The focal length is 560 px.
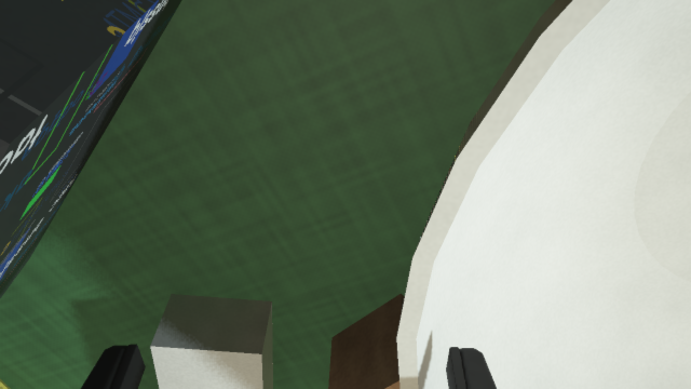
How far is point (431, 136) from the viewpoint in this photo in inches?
4.95

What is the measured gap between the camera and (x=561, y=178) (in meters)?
0.120

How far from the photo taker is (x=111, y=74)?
77mm

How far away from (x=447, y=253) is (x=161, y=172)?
75mm

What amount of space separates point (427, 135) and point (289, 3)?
0.041 metres

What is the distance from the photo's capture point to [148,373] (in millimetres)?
180

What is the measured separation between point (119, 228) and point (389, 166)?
0.072 m

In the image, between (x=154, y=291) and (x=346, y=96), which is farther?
(x=154, y=291)

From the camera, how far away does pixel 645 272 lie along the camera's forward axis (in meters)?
0.141

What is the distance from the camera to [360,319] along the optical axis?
0.531 feet

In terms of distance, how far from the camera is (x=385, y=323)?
151mm

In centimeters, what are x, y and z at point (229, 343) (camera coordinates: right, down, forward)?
(-3.0, 3.9, 14.6)

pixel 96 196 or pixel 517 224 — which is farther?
pixel 96 196

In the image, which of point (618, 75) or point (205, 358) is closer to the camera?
point (618, 75)

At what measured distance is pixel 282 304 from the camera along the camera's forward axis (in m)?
0.159

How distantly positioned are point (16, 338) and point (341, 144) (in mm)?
124

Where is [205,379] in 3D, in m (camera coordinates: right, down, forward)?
(-0.038, 0.050, 0.151)
